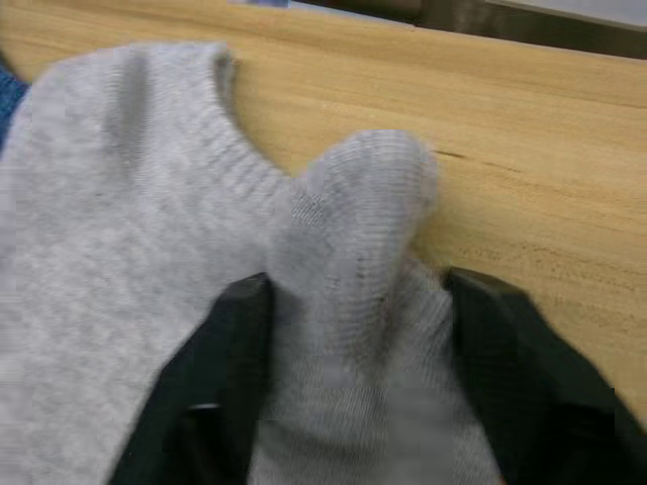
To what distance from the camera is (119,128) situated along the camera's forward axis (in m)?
0.109

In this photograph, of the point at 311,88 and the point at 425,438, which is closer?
the point at 425,438

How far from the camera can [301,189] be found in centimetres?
9.0

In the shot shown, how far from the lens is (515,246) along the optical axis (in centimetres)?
10.7

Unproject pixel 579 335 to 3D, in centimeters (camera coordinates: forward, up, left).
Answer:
(10.0, -2.5, -6.6)

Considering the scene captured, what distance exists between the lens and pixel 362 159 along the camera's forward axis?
3.33 inches

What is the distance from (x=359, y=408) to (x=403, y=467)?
17 mm

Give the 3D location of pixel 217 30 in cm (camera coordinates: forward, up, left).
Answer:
(13.5, 7.3, 3.6)

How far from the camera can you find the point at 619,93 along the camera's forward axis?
122mm

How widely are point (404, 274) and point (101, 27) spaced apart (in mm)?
136

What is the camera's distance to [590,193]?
112mm

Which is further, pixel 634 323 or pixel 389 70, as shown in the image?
pixel 389 70

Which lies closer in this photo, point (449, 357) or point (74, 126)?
point (449, 357)

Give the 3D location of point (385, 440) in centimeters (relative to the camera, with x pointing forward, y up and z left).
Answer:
(8.4, -4.3, -1.4)

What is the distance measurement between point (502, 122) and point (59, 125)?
0.132 metres

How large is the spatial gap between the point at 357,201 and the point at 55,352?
0.084 meters

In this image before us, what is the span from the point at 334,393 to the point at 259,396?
0.016 metres

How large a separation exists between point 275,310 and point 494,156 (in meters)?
0.079

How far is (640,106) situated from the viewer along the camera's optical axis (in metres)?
0.120

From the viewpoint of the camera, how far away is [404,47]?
0.433 feet

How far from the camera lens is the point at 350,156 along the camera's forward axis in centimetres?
8.5
